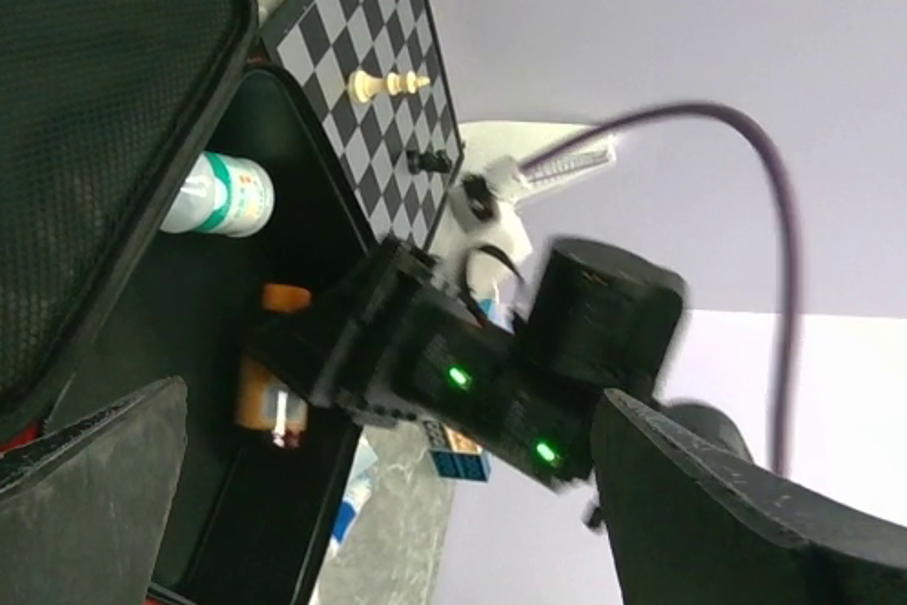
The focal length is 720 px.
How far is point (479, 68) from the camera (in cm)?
82.5
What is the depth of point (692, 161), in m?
0.858
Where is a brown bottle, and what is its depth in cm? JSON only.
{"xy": [270, 409], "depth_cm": 42.6}
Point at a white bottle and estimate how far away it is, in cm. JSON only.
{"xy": [226, 194], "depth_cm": 38.6}
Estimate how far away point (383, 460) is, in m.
0.728
